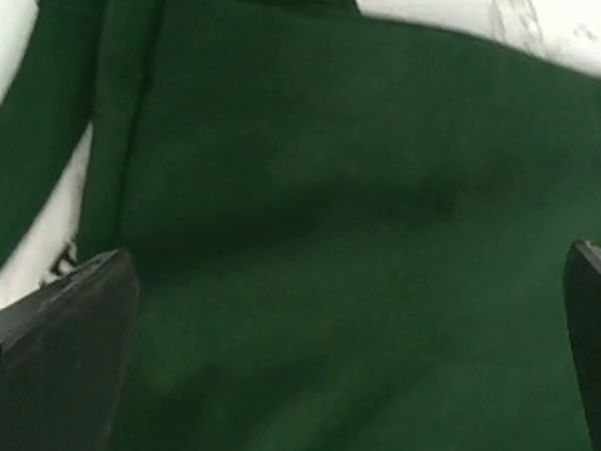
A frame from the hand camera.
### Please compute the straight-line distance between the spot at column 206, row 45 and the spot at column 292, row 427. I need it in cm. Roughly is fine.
About 11 cm

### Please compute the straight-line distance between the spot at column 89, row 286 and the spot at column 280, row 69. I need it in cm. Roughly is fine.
About 11 cm

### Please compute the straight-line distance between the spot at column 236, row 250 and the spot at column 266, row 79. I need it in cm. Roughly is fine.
About 5 cm

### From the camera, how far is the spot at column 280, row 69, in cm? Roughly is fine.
About 22 cm

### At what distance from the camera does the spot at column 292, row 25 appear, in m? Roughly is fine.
About 0.21 m

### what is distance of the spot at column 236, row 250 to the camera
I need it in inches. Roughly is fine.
About 9 in

